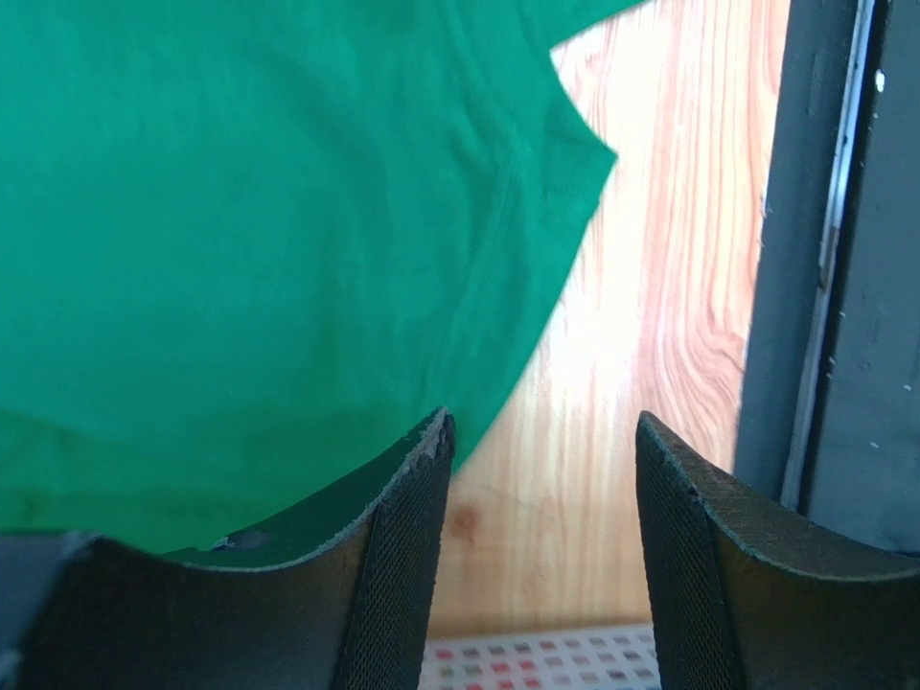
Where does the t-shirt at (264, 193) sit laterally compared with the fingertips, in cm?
9.9 centimeters to the left
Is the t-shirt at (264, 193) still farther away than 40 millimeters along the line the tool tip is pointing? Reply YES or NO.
YES
